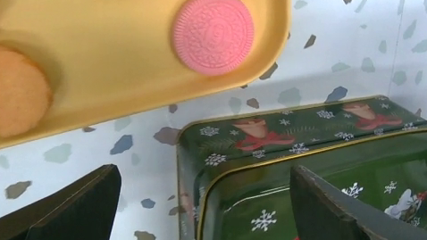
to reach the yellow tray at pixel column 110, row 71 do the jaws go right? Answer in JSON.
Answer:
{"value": false}
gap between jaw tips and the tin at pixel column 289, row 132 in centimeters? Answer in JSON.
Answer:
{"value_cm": 7.5}
